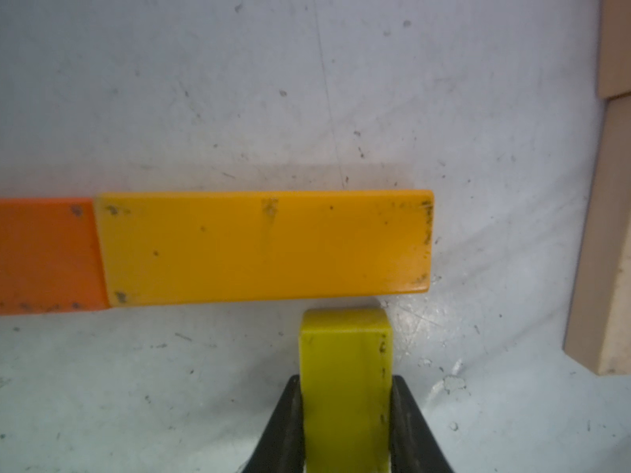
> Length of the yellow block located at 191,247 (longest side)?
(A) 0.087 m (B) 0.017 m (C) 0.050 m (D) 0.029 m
A
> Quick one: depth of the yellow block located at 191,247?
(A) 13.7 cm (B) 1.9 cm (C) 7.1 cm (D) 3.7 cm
C
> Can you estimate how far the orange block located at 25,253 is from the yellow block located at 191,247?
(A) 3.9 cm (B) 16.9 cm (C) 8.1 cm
A
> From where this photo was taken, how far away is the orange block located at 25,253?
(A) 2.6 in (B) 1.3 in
A
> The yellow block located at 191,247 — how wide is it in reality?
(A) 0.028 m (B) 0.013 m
A
